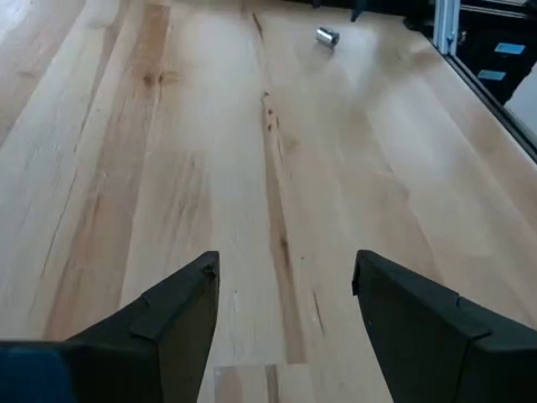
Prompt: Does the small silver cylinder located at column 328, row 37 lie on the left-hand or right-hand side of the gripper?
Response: Right.

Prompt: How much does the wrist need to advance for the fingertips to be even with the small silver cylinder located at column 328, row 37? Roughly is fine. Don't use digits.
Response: Thirty-four centimetres.

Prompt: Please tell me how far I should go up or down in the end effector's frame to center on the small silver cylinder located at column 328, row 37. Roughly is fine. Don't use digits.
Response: Up: nine centimetres.

